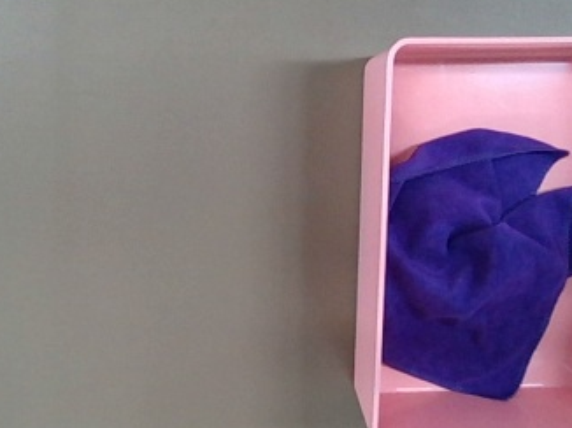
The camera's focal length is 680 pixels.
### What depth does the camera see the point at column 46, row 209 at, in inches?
around 22.1in

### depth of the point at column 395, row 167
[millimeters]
around 592mm

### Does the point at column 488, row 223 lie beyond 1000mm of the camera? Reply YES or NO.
NO

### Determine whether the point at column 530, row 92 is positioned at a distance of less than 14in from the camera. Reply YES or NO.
NO

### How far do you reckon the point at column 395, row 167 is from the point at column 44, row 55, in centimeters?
around 30.6cm

